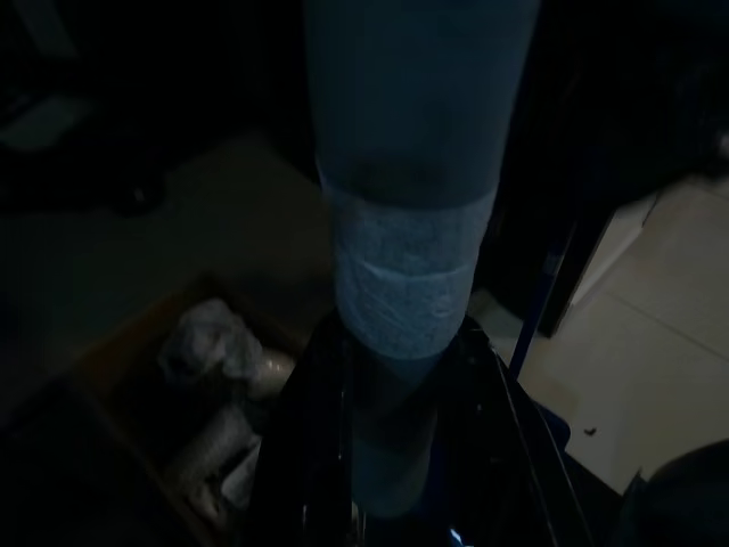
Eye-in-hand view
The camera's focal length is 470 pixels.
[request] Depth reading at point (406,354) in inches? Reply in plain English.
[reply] Roughly 3.0 inches.
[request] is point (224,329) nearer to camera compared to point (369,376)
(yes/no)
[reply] No
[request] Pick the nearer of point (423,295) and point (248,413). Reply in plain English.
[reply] Point (423,295) is closer.
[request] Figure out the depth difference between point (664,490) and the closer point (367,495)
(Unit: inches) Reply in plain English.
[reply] Just about 13.7 inches.
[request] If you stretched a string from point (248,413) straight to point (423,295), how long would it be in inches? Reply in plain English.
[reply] Around 29.3 inches.
